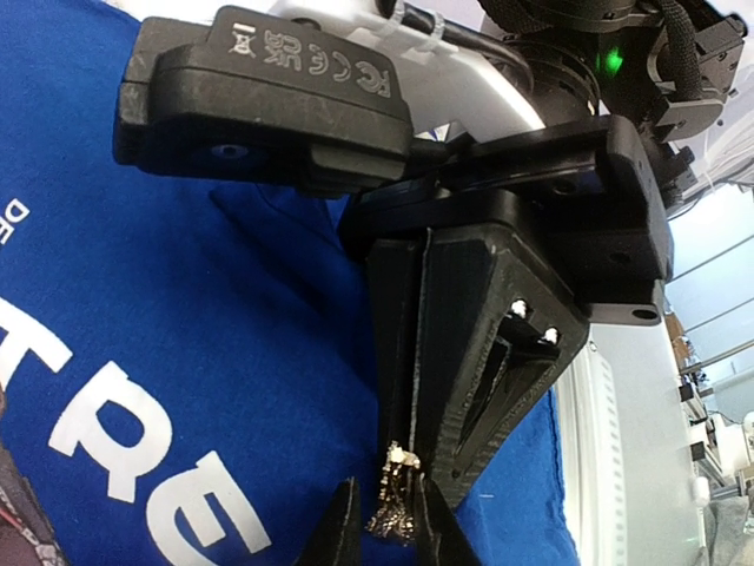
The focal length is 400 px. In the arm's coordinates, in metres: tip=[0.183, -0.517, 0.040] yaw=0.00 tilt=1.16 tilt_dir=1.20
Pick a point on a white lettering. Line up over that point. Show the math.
White lettering: at (126, 462)
Spot straight below the gripper: (388, 497)
Offset right in the picture ~ -0.062 m
Offset up in the picture ~ 0.001 m
Picture right, in the arm's axes = (cos(yaw), sin(yaw)) = (cos(0.00), sin(0.00)) = (1.000, 0.000)
Picture up, in the arm's axes = (-sin(yaw), cos(yaw)) = (0.000, 1.000)
Move = offset right * picture right + offset up * picture up = -0.062 * (1.000, 0.000) + 0.001 * (0.000, 1.000) = (-0.062, 0.001) m
Target = tip + move = (0.183, -0.517) + (-0.062, 0.001) = (0.121, -0.516) m
Length of the move = sqrt((-0.062)**2 + 0.001**2) = 0.062 m
Lined up to begin with (within 0.02 m)? 0.062 >= 0.02, so no
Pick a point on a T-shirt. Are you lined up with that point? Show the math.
T-shirt: at (190, 376)
Spot straight below the gripper: (388, 497)
Offset right in the picture ~ -0.050 m
Offset up in the picture ~ 0.028 m
Picture right, in the arm's axes = (cos(yaw), sin(yaw)) = (cos(0.00), sin(0.00)) = (1.000, 0.000)
Picture up, in the arm's axes = (-sin(yaw), cos(yaw)) = (0.000, 1.000)
Move = offset right * picture right + offset up * picture up = -0.050 * (1.000, 0.000) + 0.028 * (0.000, 1.000) = (-0.050, 0.028) m
Target = tip + move = (0.183, -0.517) + (-0.050, 0.028) = (0.133, -0.489) m
Length of the move = sqrt((-0.050)**2 + 0.028**2) = 0.057 m
Lined up (within 0.02 m)? 0.057 >= 0.02, so no
